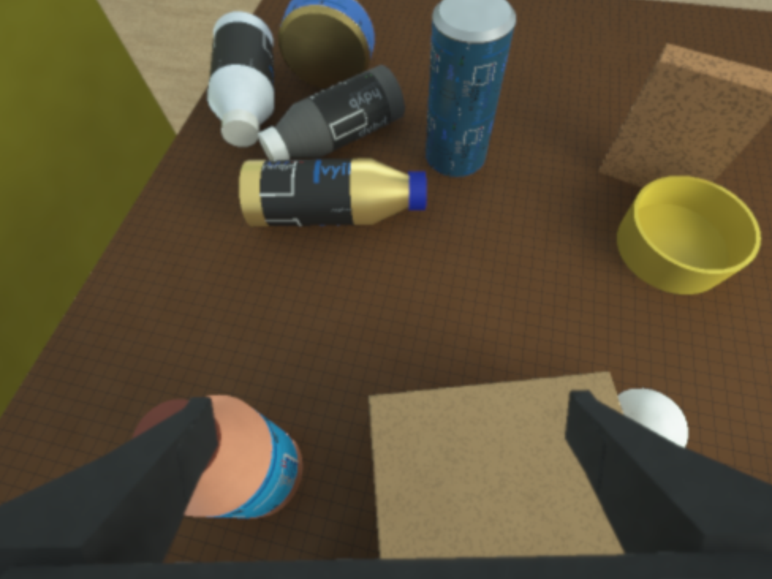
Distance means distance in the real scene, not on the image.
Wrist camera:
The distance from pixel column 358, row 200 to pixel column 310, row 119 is 9.0 cm.
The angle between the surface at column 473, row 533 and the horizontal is 0 degrees.
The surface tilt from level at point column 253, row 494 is 89 degrees.
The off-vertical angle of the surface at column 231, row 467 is 27 degrees.
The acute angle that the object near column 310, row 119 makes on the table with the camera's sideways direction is 33 degrees.
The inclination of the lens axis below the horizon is 63 degrees.
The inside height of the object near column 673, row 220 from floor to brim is 2.9 cm.
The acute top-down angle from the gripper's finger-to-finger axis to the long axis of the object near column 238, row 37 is 83 degrees.
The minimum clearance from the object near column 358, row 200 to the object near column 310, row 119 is 0.9 cm.
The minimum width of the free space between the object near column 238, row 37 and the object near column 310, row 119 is 0.5 cm.
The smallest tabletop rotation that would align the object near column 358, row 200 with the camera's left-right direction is 0 degrees.
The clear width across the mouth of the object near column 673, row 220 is 7.9 cm.
